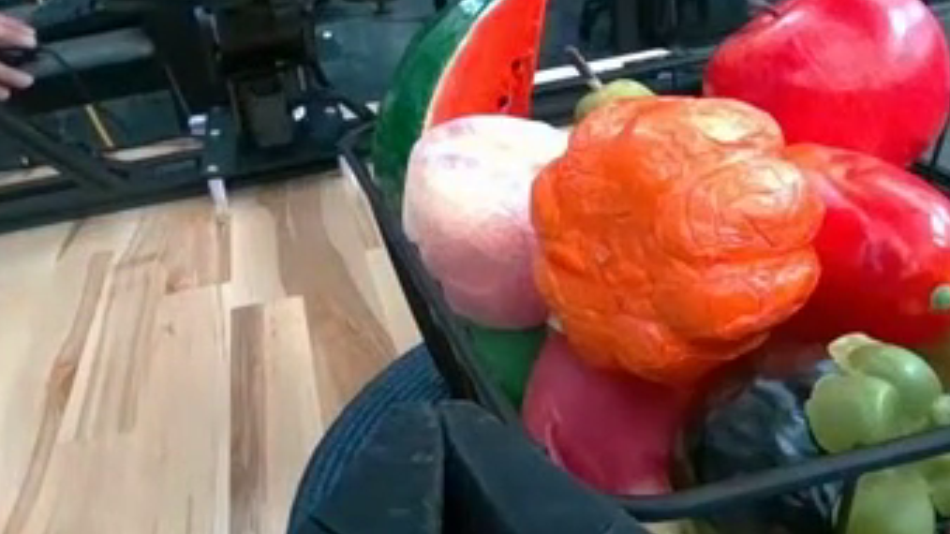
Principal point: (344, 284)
<question>What is the position of the watermelon slice expressed in the camera frame? Axes: x right, y down, z forward. Answer in cm.</question>
<answer>[4.1, -8.1, 35.2]</answer>
